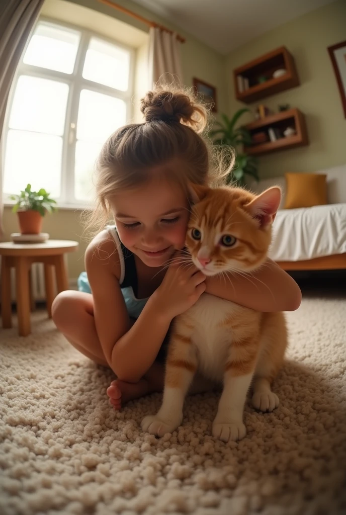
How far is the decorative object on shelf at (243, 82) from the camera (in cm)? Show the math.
Opposite edges: (240, 75), (240, 92)
Actual span ≈ 21.6 cm
Apparent span = 92 - 75 = 17 px
Focal length ≈ 280 px
Distance from the camera = focal length * actual span / apparent span = 280 * 21.6 / 17 = 355.8 cm
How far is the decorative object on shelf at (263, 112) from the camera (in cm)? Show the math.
Opposite edges: (255, 111), (271, 111)
Actual span ≈ 18.8 cm
Apparent span = 271 - 255 = 16 px
Distance from the camera = focal length * actual span / apparent span = 280 * 18.8 / 16 = 329.0 cm
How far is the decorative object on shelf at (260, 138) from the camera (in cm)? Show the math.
Opposite edges: (251, 137), (268, 137)
Actual span ≈ 20.6 cm
Apparent span = 268 - 251 = 17 px
Distance from the camera = focal length * actual span / apparent span = 280 * 20.6 / 17 = 339.3 cm
